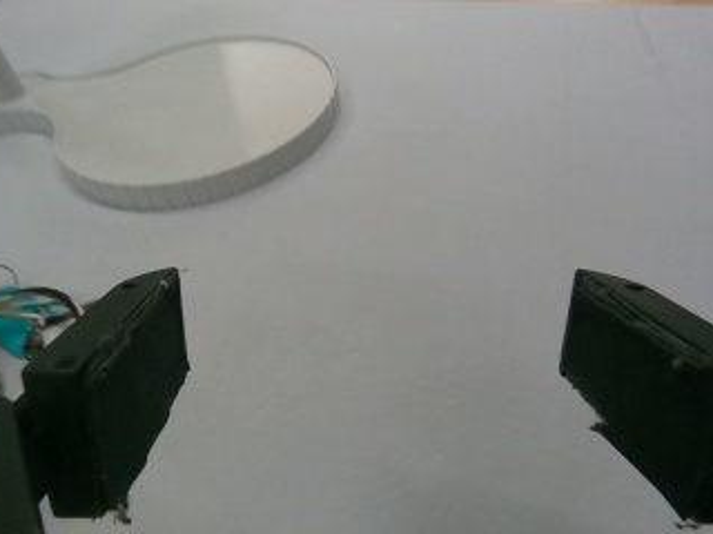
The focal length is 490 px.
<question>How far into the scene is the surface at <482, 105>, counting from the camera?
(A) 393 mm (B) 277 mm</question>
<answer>B</answer>
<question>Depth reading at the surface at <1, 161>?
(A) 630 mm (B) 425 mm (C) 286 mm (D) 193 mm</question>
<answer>C</answer>
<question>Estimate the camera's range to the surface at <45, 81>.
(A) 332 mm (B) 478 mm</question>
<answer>A</answer>
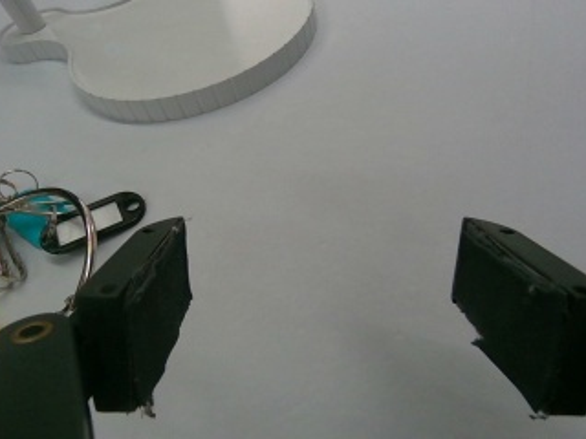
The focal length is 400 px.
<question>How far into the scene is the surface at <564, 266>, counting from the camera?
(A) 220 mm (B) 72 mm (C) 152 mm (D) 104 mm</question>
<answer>B</answer>
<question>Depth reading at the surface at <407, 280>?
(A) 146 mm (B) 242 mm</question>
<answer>A</answer>
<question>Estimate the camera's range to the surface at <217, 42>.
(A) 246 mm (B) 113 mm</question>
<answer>A</answer>
